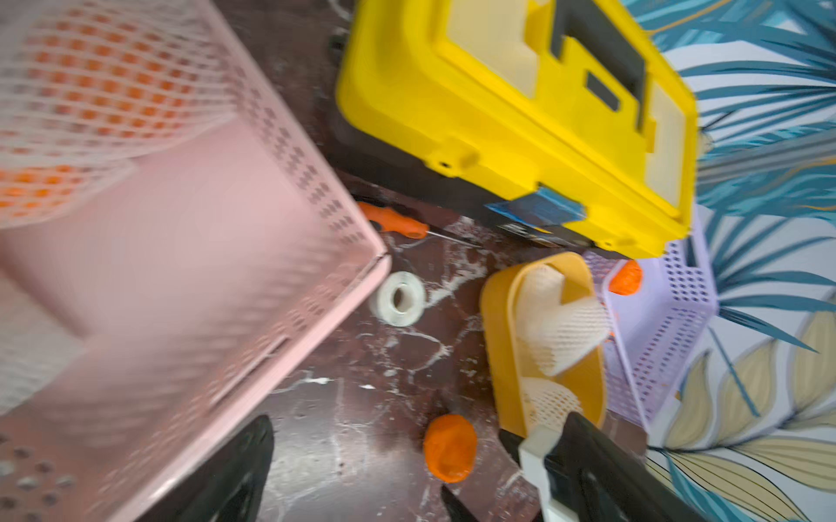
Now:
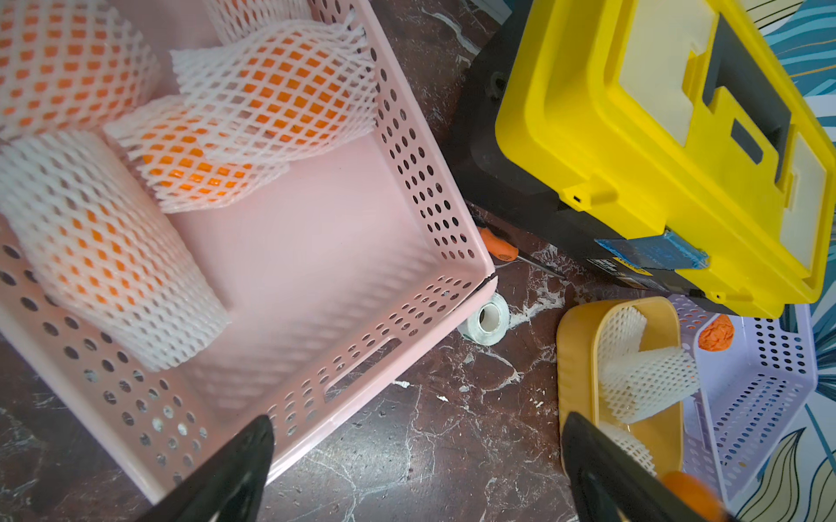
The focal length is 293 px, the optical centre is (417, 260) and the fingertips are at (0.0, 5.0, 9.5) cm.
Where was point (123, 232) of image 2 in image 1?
out of view
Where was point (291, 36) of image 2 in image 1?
[78, 7]
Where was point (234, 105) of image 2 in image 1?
[16, 96]
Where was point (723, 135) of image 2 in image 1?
[576, 86]
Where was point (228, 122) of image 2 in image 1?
[11, 117]
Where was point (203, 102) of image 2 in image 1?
out of view
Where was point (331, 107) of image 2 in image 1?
[157, 90]
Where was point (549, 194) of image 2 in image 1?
[418, 163]
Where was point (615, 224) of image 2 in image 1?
[491, 186]
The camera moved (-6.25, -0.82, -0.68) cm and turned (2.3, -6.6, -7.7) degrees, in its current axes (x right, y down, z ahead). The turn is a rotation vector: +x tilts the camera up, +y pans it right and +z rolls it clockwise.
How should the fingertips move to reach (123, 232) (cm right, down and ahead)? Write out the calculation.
Match in image 1: out of view, so can't triangulate
Depth ≈ 16.7 cm
Right of the camera = (x - centre x) · depth / focal length = (123 - 417) · 16.7 / 293 = -16.8 cm
Down from the camera = (y - centre y) · depth / focal length = (232 - 260) · 16.7 / 293 = -1.6 cm
Offset = (right, down, depth) - fingertips = (-16.8, -1.6, 16.7) - (0.0, 5.0, 9.5) = (-16.8, -6.6, 7.2) cm
Between the fingers? no
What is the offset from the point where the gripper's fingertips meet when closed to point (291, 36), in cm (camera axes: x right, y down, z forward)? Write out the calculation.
Match in image 1: (78, 7)
Lens distortion: small
With the camera's turn undone = (78, 7) rotated by (-2.3, 6.6, 7.7) degrees = (186, 17)
Parallax in x = 186 - 291 = -105 px
Pixels from centre = 186 - 417 = -231 px
Depth = (focal length · move right - pixels from centre · move ahead) / parallax = (293 · (-6.25) - (-231) · (-0.68)) / (-105) = (-1831.25 - 157.08) / (-105) = -1988.33 / (-105) = 18.9 cm
Right of the camera ≈ -8.2 cm
Down from the camera ≈ -13.5 cm
Offset = (right, down, depth) - fingertips = (-8.2, -13.5, 18.9) - (0.0, 5.0, 9.5) = (-8.2, -18.5, 9.4) cm
Between the fingers? no
